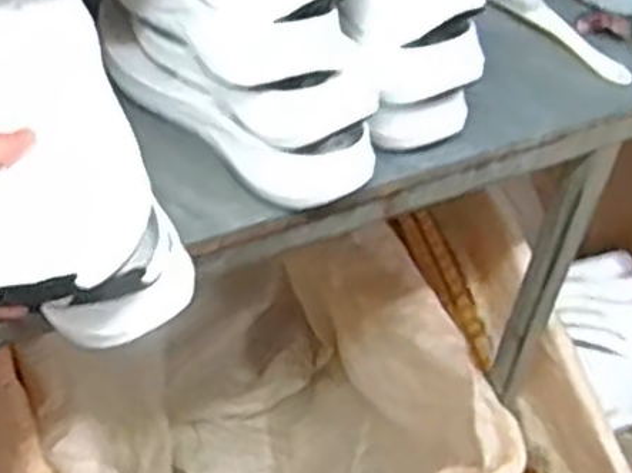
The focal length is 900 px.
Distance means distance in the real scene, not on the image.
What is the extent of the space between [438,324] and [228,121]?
50.7 cm

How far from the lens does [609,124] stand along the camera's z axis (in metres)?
0.725

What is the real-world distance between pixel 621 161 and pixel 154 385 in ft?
2.696

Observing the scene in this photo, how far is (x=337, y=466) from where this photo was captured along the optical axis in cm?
125.7

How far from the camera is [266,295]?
131.9 cm

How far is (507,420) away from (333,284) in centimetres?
26.8

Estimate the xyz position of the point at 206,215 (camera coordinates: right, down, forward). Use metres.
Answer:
(-0.075, -0.014, 0.621)

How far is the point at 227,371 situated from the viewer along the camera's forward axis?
52.24 inches

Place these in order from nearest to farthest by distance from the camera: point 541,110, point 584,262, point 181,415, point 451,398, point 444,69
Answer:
point 444,69 < point 541,110 < point 451,398 < point 181,415 < point 584,262

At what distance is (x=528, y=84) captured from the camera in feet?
2.484

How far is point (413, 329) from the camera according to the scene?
1078mm

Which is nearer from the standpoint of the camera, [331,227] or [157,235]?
[157,235]

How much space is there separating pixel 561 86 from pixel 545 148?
0.074 metres

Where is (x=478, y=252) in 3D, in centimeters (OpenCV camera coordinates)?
(20.2, 2.0, 111.5)

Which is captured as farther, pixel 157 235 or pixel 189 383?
pixel 189 383

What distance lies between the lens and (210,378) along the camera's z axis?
1.321 meters

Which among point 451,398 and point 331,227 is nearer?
point 331,227

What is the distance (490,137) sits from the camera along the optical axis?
0.692 metres

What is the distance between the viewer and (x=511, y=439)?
997mm

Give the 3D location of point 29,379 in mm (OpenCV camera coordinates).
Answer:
(-303, 152, 964)

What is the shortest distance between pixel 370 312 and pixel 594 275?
1.583ft

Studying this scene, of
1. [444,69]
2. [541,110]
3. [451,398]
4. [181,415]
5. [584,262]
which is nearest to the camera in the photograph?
[444,69]

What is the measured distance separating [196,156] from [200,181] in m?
0.023
